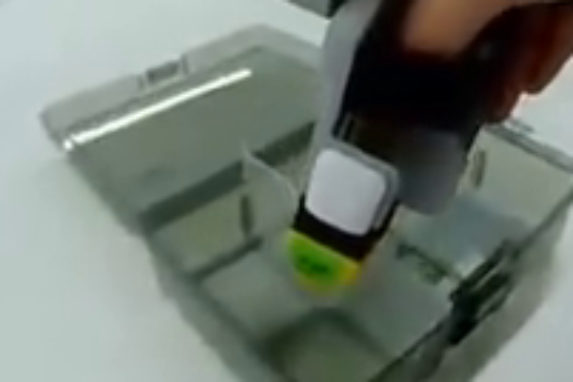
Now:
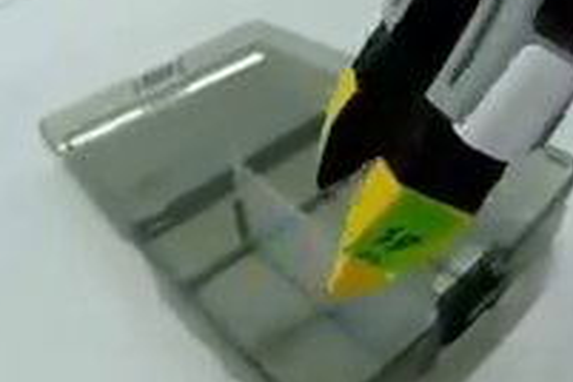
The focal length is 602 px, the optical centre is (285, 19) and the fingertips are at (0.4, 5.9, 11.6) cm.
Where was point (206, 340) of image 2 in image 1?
[212, 333]
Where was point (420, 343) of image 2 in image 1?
[427, 342]
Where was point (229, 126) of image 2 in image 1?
[235, 124]
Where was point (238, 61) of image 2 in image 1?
[242, 63]
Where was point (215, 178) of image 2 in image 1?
[221, 172]
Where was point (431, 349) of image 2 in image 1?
[438, 348]
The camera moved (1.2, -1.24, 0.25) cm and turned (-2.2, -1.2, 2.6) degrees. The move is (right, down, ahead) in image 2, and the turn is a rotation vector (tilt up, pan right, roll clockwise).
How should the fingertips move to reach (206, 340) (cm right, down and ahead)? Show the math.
In image 1: (212, 333)
Lens distortion: too large to triangulate
Depth ≈ 22.3 cm
Right of the camera ≈ -3.3 cm
Down from the camera ≈ 13.3 cm
From the fingertips = (right, down, depth) − fingertips = (-3.3, 13.3, 22.3) − (0.4, 5.9, 11.6) = (-3.7, 7.4, 10.7) cm
Is that point where the fingertips would close? no
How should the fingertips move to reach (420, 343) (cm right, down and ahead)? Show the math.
In image 1: (427, 342)
Lens distortion: too large to triangulate
Depth ≈ 17.8 cm
Right of the camera ≈ 4.5 cm
Down from the camera ≈ 10.9 cm
From the fingertips = (right, down, depth) − fingertips = (4.5, 10.9, 17.8) − (0.4, 5.9, 11.6) = (4.1, 5.0, 6.2) cm
Is that point where the fingertips would close? no
